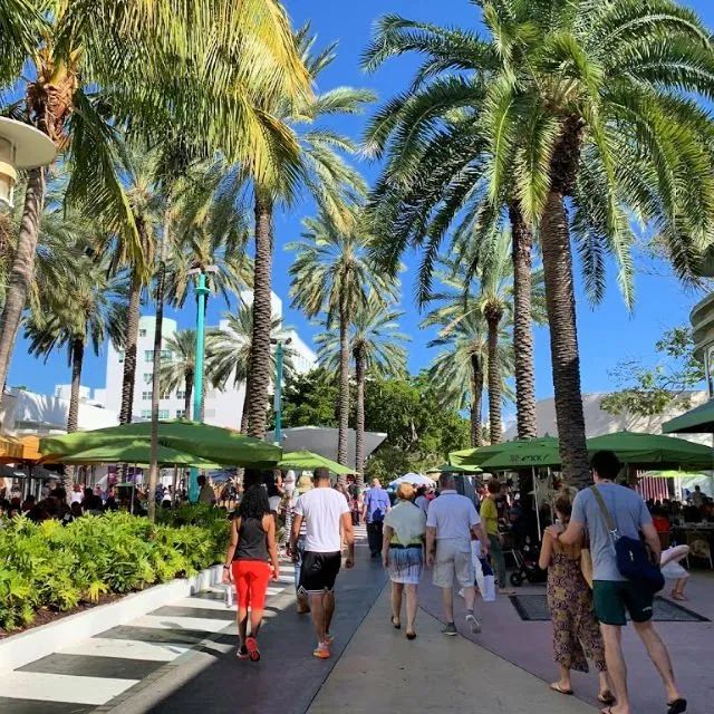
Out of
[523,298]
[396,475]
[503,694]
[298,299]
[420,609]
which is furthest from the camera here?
[396,475]

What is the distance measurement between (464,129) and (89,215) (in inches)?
281

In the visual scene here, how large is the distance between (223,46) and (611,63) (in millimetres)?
7493

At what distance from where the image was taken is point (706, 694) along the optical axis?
5.78 meters

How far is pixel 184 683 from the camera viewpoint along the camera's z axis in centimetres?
625

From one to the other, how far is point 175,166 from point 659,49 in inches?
324

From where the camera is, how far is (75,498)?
83.7 ft

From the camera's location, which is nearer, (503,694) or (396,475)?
(503,694)

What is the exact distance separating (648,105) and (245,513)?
8846 millimetres

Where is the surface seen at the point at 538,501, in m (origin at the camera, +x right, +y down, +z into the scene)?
(4.09, 3.26, 17.02)

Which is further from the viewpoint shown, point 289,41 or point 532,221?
point 532,221

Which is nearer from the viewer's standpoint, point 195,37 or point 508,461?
point 195,37

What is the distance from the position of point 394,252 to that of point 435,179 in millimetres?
1700

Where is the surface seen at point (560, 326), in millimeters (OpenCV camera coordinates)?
(3485, -525, 12914)

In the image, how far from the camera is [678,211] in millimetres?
11758

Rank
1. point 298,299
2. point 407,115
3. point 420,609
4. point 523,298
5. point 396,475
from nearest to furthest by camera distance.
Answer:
point 420,609
point 407,115
point 523,298
point 298,299
point 396,475

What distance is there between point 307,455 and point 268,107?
945 centimetres

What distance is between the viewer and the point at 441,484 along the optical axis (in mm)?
8836

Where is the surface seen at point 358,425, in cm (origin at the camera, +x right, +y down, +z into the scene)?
(8, 347, 3812)

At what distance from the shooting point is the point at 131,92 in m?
10.2

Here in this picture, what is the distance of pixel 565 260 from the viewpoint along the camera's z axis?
1295 centimetres

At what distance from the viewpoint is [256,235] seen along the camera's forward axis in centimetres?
1995

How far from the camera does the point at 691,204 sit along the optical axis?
39.6 feet
